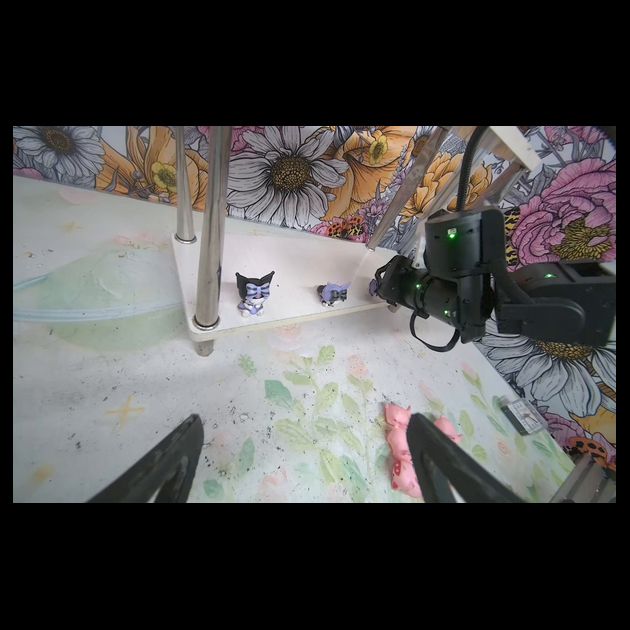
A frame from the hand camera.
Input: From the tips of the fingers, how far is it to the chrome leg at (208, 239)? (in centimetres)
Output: approximately 15.7 centimetres
